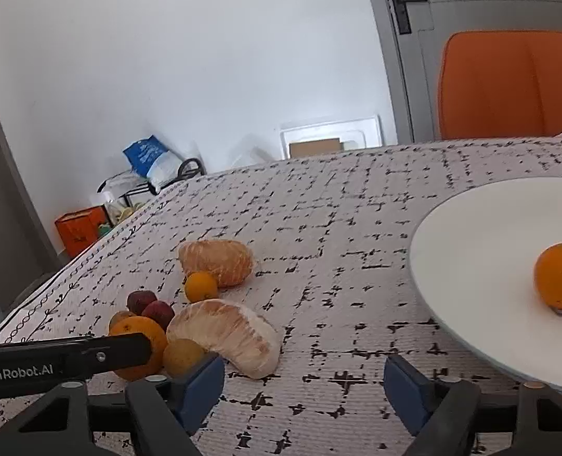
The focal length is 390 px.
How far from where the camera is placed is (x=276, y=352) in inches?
8.11

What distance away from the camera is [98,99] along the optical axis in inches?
80.27

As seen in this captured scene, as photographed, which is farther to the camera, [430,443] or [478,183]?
[478,183]

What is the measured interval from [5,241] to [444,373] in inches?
111.08

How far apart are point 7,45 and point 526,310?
3.080 meters

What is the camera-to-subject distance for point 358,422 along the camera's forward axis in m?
0.158

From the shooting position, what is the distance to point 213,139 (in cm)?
195.8

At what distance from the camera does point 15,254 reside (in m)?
2.248

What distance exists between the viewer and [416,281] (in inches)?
7.04

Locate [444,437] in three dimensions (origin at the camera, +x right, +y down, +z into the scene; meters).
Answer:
(0.031, 0.039, 0.061)

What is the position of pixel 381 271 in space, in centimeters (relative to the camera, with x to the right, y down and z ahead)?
(6.9, 2.9, 26.2)

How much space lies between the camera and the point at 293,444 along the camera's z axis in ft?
0.514

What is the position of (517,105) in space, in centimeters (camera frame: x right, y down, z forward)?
(45.1, -25.2, 62.8)

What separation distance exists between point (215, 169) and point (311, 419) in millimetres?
1939

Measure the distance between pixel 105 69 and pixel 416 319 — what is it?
88.95 inches

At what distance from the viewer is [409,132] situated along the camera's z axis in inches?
63.88

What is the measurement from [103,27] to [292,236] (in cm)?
213.2

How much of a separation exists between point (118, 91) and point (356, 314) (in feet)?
7.122

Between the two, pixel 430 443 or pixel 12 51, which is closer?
pixel 430 443

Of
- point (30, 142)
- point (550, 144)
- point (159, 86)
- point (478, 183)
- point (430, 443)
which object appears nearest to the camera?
point (430, 443)

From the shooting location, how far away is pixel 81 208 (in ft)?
8.120

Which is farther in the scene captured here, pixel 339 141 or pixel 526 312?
pixel 339 141

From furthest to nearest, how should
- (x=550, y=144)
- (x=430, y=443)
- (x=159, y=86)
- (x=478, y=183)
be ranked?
1. (x=159, y=86)
2. (x=550, y=144)
3. (x=478, y=183)
4. (x=430, y=443)
